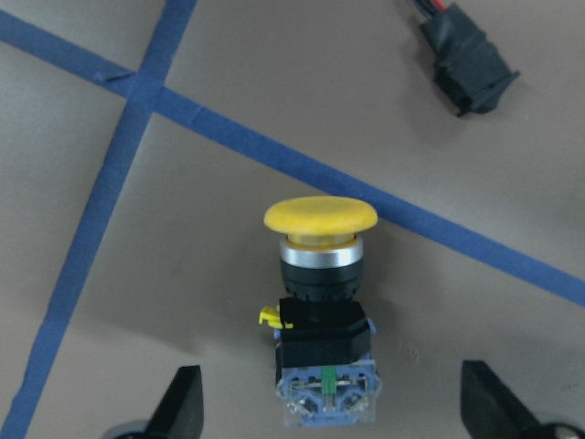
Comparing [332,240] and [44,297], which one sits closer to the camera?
[332,240]

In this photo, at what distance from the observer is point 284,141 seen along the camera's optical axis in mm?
167

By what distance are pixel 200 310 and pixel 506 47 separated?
161mm

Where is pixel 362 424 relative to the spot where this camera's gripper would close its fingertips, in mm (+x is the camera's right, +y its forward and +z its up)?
(17, 27, -32)

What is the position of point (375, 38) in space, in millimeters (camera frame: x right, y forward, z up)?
(31, 162, 70)

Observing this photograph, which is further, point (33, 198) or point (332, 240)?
point (33, 198)

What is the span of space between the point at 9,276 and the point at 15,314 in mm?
16

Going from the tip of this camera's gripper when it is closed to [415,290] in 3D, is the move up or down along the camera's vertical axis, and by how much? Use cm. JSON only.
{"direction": "up", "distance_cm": 2.8}

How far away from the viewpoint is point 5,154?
16.3 centimetres

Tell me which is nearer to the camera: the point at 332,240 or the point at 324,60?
the point at 332,240

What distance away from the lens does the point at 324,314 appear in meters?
0.146

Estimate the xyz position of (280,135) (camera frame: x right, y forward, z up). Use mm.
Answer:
(-6, 166, 33)

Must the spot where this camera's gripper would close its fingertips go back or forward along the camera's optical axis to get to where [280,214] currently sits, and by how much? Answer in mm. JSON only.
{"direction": "back", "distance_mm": 18}

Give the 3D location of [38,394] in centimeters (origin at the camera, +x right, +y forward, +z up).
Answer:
(-10.9, 17.9, -7.3)

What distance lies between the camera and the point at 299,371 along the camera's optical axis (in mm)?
147

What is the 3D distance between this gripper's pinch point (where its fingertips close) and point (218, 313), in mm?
51

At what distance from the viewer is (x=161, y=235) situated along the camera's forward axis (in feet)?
0.558

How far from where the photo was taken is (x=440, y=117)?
167mm

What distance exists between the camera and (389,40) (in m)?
0.162

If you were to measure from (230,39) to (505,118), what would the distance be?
0.112m

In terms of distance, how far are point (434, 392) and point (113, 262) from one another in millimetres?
147

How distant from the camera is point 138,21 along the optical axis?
0.517ft

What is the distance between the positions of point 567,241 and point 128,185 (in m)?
0.182

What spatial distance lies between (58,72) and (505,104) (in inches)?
6.82

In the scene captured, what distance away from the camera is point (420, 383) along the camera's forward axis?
0.607 ft
